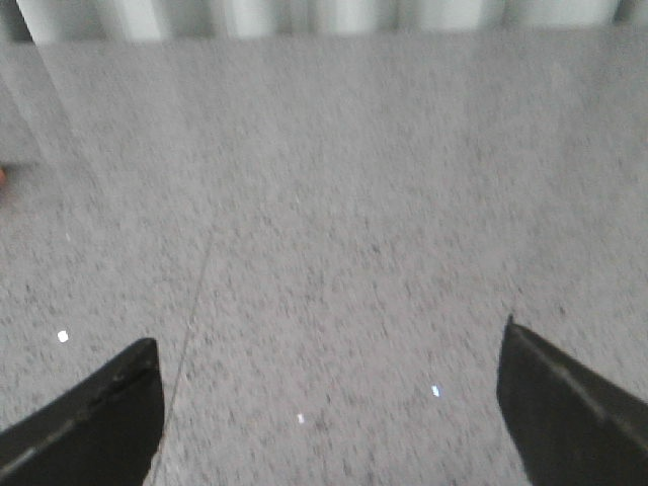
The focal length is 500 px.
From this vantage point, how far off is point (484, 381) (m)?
approx. 0.286 m
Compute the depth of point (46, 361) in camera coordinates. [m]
approx. 0.304 m
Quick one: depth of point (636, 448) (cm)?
approx. 6.7 cm
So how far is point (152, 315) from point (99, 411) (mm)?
approx. 252 mm
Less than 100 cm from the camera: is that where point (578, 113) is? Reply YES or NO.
YES
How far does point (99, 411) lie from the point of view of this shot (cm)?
approx. 8.6 cm
